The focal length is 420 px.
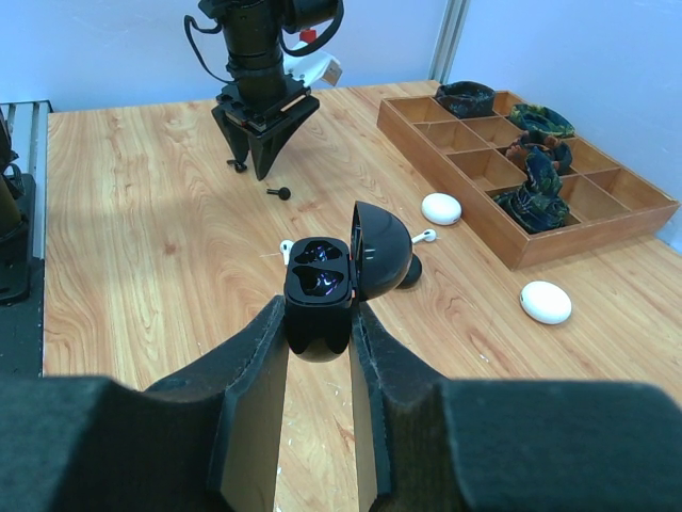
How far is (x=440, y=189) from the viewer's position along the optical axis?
0.560 metres

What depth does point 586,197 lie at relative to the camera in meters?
0.549

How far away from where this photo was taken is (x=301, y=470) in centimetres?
29.3

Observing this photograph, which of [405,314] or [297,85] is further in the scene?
[297,85]

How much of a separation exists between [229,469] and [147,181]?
0.514m

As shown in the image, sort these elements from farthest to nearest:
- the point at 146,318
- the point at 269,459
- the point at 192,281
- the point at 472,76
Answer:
the point at 472,76, the point at 192,281, the point at 146,318, the point at 269,459

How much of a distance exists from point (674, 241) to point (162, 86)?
801 millimetres

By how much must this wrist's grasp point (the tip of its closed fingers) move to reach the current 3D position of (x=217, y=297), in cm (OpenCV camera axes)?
(-10.8, 2.2, 24.8)

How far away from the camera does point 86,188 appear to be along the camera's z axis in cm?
49.1

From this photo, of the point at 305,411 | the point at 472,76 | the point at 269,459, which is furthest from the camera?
the point at 472,76

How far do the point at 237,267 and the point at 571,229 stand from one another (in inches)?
14.48

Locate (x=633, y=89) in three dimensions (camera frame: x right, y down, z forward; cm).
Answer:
(40.8, -22.7, 56.6)

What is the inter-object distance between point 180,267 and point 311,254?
1.033 feet

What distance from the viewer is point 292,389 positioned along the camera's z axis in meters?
0.337

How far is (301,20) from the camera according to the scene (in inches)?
16.45

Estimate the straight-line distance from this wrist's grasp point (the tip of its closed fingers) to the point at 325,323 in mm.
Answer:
32

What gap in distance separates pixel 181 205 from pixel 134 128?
8.00 inches

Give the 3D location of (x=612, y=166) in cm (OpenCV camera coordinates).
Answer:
(39.4, -12.4, 58.9)

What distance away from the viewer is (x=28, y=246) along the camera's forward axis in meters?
0.406

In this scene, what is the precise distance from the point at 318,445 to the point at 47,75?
65.1 cm

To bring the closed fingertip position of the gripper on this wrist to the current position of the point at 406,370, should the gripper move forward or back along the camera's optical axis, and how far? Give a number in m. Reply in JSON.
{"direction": "back", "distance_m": 0.066}

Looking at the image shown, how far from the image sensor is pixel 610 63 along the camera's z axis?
1.922 feet

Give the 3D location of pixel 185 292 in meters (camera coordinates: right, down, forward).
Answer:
(-0.146, 0.038, 0.397)

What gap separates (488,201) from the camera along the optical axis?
481 millimetres

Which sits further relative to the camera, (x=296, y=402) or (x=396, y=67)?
(x=396, y=67)

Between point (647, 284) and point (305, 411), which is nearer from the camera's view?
point (305, 411)

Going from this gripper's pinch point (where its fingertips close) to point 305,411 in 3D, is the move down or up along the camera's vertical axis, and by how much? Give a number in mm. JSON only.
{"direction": "down", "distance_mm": 105}
